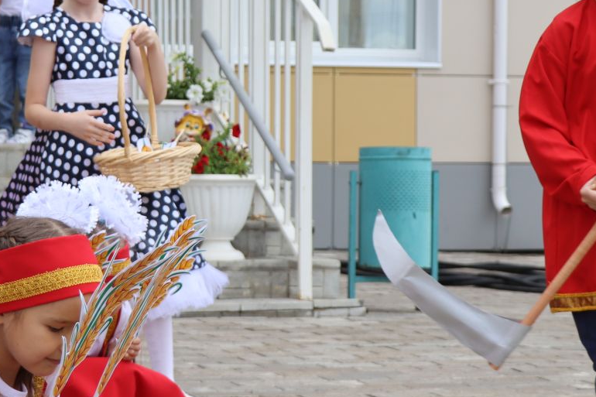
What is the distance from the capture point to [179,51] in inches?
387

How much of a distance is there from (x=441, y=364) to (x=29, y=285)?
4.37 metres

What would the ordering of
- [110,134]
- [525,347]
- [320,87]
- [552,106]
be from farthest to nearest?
[320,87], [525,347], [110,134], [552,106]

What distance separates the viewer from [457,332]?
4502 millimetres

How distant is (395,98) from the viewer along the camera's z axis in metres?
13.1

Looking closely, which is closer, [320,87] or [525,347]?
[525,347]

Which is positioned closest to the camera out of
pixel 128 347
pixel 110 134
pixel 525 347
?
pixel 128 347

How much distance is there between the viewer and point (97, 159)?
526 cm

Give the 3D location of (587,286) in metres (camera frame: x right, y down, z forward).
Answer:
(0.75, 0.23, 4.40)

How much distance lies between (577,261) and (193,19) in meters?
6.23

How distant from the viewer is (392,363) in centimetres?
735

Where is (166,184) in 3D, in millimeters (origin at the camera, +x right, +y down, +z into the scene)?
(-426, -45, 5370)

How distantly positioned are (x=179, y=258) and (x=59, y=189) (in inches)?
13.6

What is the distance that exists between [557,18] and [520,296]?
6.01 meters

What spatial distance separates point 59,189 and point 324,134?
928 cm

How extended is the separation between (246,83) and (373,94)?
120 inches

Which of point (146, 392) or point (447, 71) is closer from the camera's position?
point (146, 392)

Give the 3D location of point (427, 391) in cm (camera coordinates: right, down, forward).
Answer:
(50, 75, 656)

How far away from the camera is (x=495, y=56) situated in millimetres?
13281

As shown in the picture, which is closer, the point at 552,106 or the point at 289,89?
the point at 552,106

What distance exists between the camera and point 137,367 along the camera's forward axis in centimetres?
481

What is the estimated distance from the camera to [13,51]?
10451mm

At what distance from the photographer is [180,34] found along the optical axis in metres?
10.7
